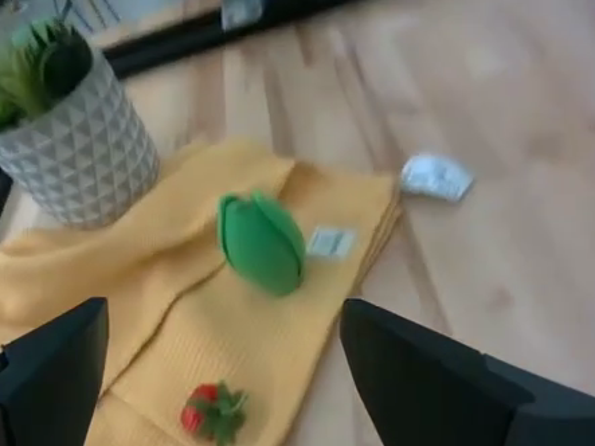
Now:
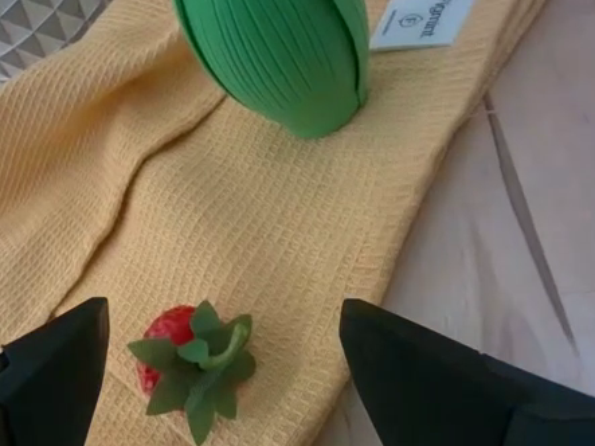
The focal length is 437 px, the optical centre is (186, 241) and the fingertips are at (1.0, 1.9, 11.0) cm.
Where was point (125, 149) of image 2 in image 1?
[164, 288]
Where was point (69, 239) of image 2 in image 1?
[120, 340]
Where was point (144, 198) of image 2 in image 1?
[176, 319]
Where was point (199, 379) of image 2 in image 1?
[219, 422]
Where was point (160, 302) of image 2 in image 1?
[187, 382]
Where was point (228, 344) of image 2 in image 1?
[238, 402]
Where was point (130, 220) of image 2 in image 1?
[167, 332]
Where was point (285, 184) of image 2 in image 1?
[260, 321]
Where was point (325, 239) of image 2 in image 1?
[282, 353]
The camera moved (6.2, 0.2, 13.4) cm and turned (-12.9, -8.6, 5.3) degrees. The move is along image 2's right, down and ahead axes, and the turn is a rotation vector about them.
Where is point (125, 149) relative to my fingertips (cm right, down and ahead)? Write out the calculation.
Same point in image 1: (164, 288)
Lens distortion: small
With the camera's turn undone = (164, 288) rotated by (12.9, 8.6, -5.3) degrees = (230, 188)
Disparity in x = 230 - 125 = 105 px
Pixels from centre = 230 - 186 = 44 px
Depth = (focal length · move right - pixels from centre · move ahead) / disparity = (437 · 6.2 - 44 · 13.4) / 105 = (2709.4 - 589.6) / 105 = 2119.8 / 105 = 20.2 cm
Right of the camera = (x - centre x) · depth / focal length = (125 - 186) · 20.2 / 437 = -2.8 cm
Down from the camera = (y - centre y) · depth / focal length = (149 - 241) · 20.2 / 437 = -4.3 cm
From the fingertips = (right, down, depth) - fingertips = (-2.8, -4.3, 20.2) - (1.0, 1.9, 11.0) = (-3.8, -6.2, 9.2) cm
If I closed now, would that point be between the fingertips? no
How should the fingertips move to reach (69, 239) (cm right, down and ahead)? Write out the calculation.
Same point in image 1: (120, 340)
Lens distortion: small
With the camera's turn undone = (120, 340) rotated by (12.9, 8.6, -5.3) degrees = (192, 242)
Disparity in x = 192 - 69 = 123 px
Pixels from centre = 192 - 186 = 6 px
Depth = (focal length · move right - pixels from centre · move ahead) / disparity = (437 · 6.2 - 6 · 13.4) / 123 = (2709.4 - 80.4) / 123 = 2629 / 123 = 21.4 cm
Right of the camera = (x - centre x) · depth / focal length = (69 - 186) · 21.4 / 437 = -5.7 cm
Down from the camera = (y - centre y) · depth / focal length = (239 - 241) · 21.4 / 437 = -0.1 cm
From the fingertips = (right, down, depth) - fingertips = (-5.7, -0.1, 21.4) - (1.0, 1.9, 11.0) = (-6.7, -2.0, 10.4) cm
If I closed now, would that point be between the fingertips? no
